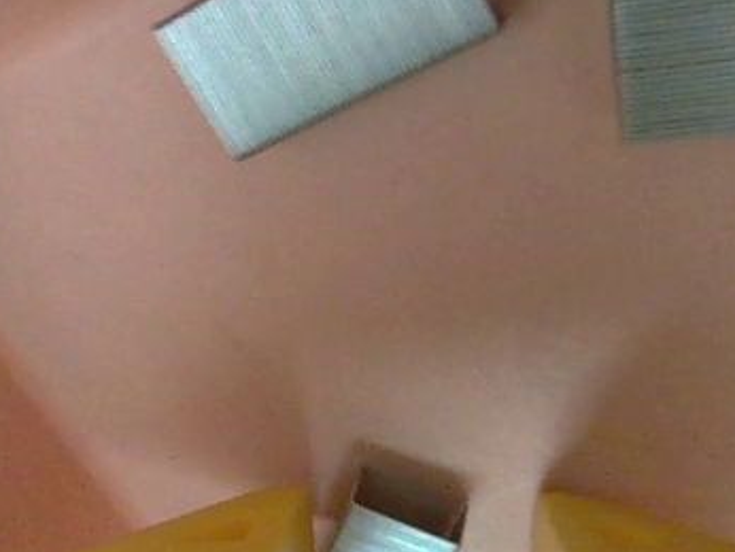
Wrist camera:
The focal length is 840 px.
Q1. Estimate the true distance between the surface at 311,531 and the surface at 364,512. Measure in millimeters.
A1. 6 mm.

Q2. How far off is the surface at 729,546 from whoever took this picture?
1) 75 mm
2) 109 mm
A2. 1

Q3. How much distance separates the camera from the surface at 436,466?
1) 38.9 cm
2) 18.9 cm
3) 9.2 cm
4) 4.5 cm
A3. 3

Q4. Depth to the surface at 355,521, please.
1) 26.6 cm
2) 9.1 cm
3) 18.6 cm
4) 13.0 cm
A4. 2

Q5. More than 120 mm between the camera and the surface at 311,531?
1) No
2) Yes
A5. 1

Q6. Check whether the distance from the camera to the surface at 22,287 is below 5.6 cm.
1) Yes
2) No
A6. 2

